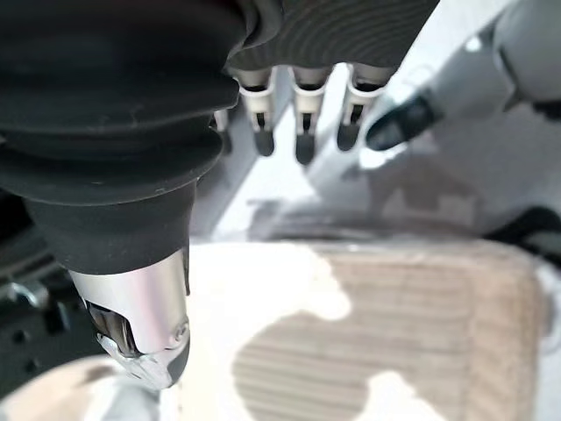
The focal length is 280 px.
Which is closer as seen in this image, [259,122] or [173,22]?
[173,22]

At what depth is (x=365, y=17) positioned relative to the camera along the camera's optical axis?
0.07 metres

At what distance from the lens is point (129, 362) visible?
8.9 cm

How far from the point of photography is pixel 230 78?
0.06m

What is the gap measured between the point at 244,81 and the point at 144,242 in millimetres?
93

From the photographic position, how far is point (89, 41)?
3.9 cm

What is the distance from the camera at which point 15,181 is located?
1.96 inches

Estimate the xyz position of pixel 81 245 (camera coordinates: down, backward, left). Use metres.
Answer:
(0.005, -0.067, 0.044)

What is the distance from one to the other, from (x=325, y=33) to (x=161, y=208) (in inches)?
2.65

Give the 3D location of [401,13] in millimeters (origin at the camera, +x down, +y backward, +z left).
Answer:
(-57, -75, -36)

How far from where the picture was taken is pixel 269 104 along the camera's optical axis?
0.496ft

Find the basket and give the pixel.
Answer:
(394, 316)

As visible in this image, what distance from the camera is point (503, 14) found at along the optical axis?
0.640ft

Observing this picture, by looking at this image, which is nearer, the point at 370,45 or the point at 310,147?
the point at 370,45

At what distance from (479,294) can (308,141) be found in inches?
6.37

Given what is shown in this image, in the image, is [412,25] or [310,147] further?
[310,147]

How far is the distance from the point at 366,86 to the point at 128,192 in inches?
4.63

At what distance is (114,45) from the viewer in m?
0.04
